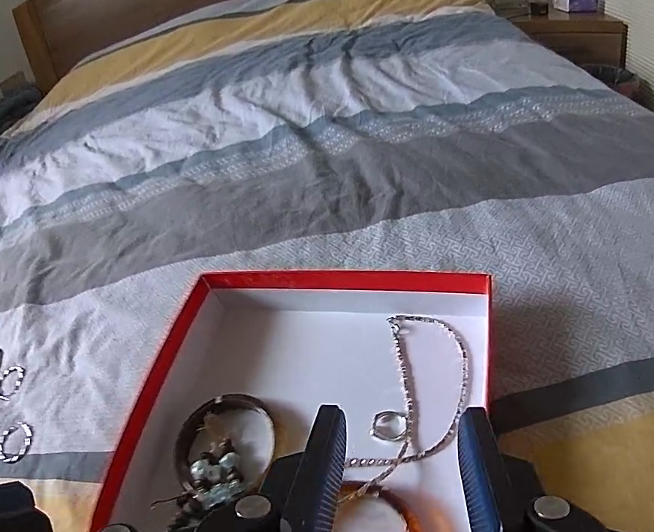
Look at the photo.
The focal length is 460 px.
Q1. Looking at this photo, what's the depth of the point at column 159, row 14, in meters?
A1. Looks like 1.557 meters.

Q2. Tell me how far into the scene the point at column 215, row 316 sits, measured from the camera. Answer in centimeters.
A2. 33.7 centimeters or so.

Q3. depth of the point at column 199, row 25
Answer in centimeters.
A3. It's roughly 129.2 centimeters from the lens.

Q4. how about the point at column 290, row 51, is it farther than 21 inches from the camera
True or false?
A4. True.

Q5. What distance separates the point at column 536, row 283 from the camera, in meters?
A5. Its depth is about 0.292 meters.

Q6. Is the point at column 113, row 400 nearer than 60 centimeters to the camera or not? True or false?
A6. True.

